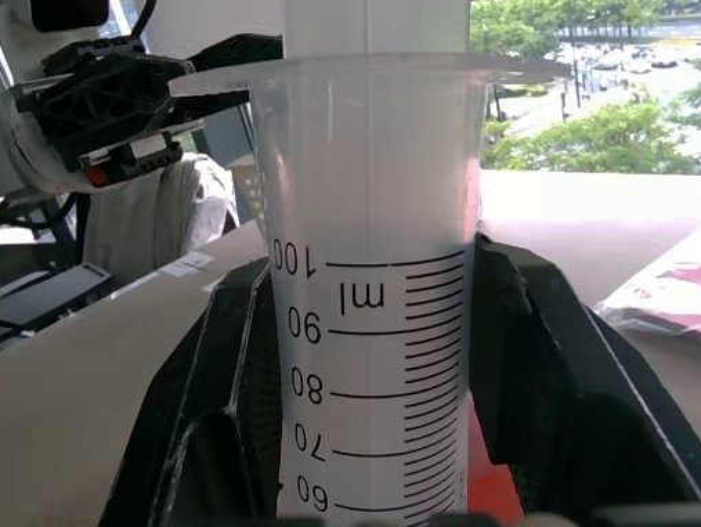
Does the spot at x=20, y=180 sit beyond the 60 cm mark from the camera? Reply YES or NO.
NO.
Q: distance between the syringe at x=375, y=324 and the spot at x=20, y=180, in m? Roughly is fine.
0.26
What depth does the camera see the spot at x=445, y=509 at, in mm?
98
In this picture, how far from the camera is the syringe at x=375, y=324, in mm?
80
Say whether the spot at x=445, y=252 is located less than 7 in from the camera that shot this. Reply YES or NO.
YES.
